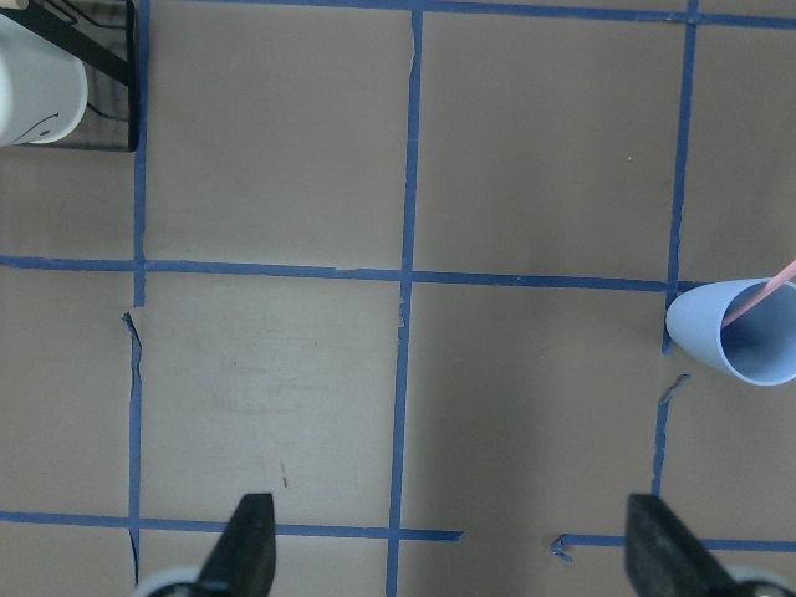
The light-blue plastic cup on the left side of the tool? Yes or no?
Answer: no
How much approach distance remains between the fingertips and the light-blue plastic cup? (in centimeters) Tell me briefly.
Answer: Around 32.3 cm forward.
